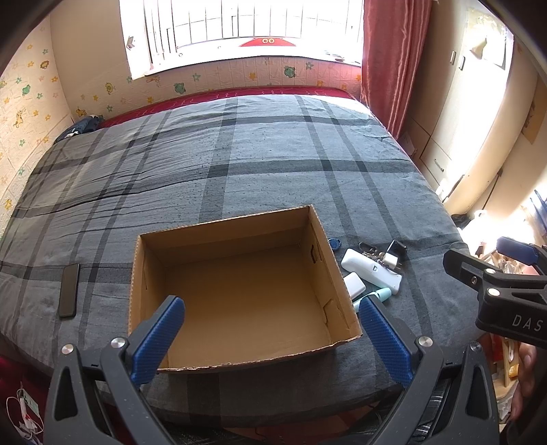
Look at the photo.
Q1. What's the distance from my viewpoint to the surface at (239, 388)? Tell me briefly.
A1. Roughly 0.276 m from the viewpoint.

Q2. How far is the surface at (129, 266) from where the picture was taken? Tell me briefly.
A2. Somewhere near 0.399 m.

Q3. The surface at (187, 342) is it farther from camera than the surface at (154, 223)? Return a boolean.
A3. False

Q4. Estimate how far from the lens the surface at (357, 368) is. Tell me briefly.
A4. Looks like 0.285 m.

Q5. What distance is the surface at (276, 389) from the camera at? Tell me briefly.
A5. I'd estimate 0.275 m.

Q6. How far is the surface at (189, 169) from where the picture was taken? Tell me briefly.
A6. Maybe 0.574 m.

